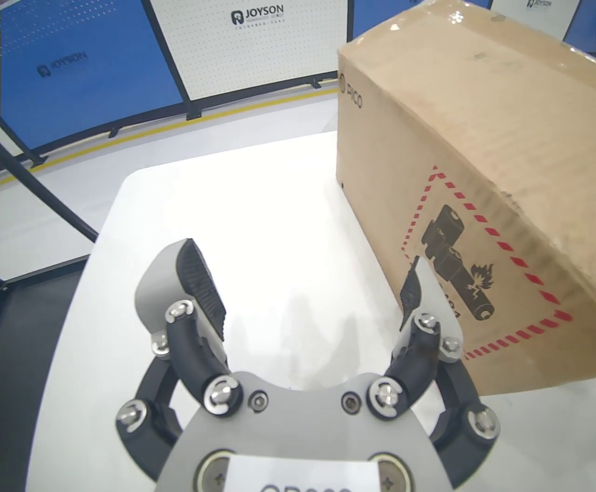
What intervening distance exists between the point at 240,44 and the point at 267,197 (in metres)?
2.125

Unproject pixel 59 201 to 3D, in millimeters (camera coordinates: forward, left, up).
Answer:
(432, 511, 95)

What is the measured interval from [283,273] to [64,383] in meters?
0.264

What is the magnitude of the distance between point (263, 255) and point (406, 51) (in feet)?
0.812

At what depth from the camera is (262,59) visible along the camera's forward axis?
72.61 inches

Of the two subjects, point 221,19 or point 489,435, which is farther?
point 221,19

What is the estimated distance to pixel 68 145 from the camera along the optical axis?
6.153ft

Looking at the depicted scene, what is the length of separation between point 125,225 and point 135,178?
122 mm

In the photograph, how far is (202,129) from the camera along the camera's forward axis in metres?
1.824

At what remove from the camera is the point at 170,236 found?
1.045ft

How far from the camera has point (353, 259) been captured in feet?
0.879

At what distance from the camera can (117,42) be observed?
142.1cm

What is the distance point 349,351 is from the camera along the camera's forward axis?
0.691ft

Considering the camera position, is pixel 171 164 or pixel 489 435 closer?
pixel 489 435

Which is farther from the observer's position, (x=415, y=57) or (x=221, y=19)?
(x=221, y=19)

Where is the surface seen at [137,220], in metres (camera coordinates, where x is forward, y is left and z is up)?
(0.344, 0.265, 0.042)

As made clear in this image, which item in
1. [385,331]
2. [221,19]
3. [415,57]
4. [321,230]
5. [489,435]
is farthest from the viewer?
[221,19]

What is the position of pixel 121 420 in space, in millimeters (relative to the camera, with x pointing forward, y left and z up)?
(66, 58, -56)

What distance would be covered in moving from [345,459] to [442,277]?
133 mm

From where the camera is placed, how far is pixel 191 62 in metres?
1.695

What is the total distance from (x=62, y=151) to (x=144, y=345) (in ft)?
8.965

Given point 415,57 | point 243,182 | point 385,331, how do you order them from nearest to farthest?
point 415,57
point 385,331
point 243,182

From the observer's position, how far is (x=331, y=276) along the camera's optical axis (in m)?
0.259
